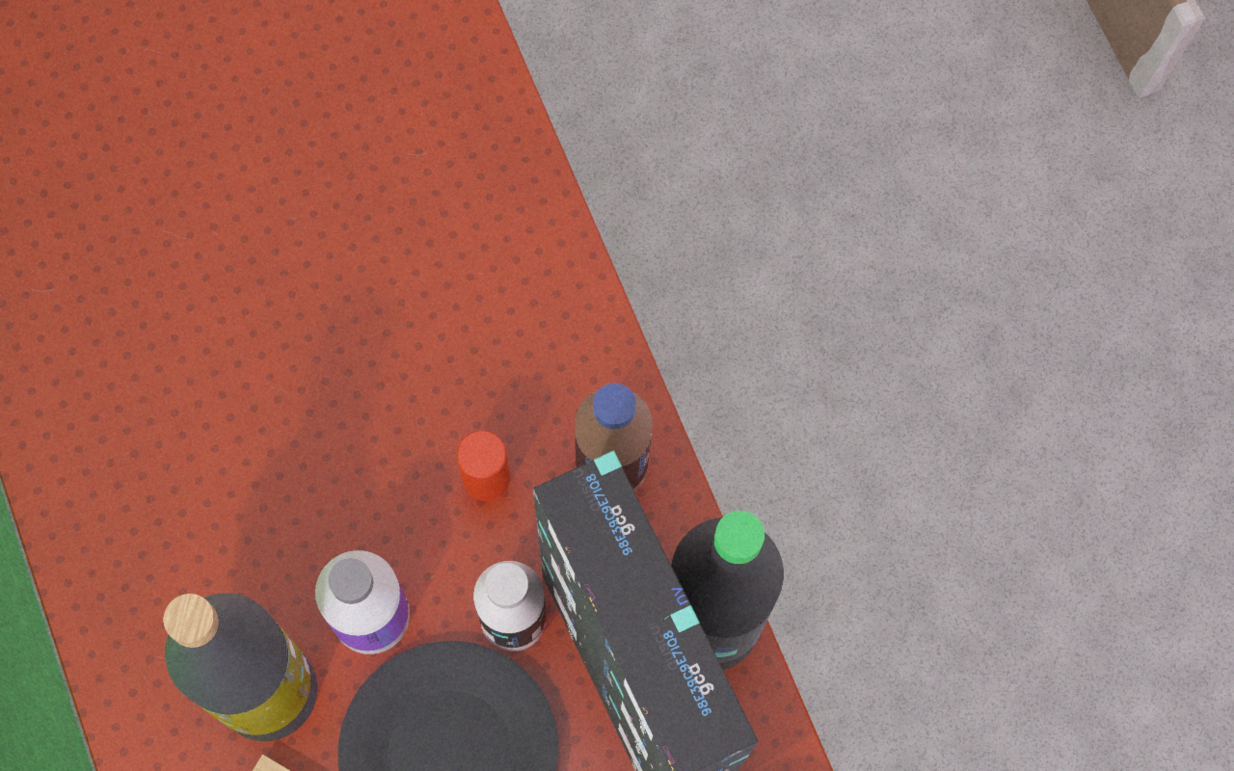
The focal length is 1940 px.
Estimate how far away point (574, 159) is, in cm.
262.1
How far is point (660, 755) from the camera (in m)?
1.178
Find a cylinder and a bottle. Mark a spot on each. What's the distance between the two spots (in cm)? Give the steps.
Cylinder: pixel (483, 465), depth ~ 143.7 cm
Bottle: pixel (730, 581), depth ~ 124.9 cm
Gap across the image ~ 18.5 cm
Depth gap = 143.7 - 124.9 = 18.8 cm
Straight-line distance = sqrt(gap across the image**2 + depth gap**2) = sqrt(18.5**2 + 18.8**2) = 26.4 cm
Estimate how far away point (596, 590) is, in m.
1.199
